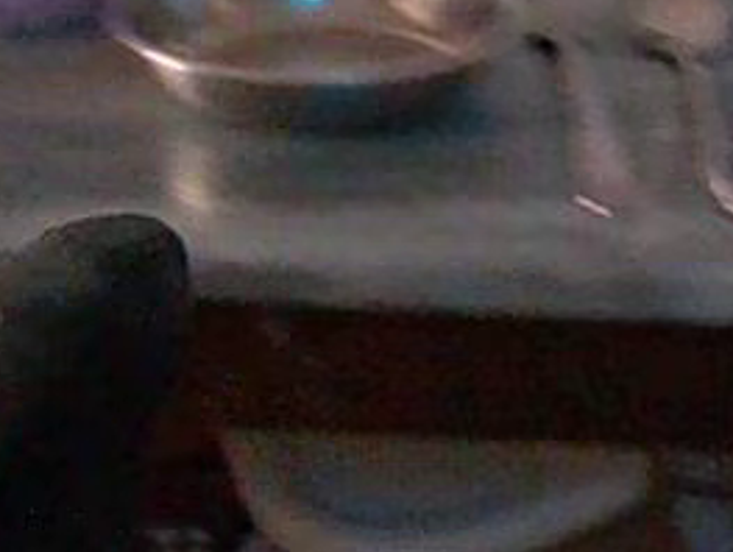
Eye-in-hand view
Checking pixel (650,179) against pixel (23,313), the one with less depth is pixel (23,313).
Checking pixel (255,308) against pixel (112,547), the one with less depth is pixel (112,547).
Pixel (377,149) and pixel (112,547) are 310mm apart.
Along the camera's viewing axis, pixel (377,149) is 387mm out.
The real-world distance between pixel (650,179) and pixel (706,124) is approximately 47mm.
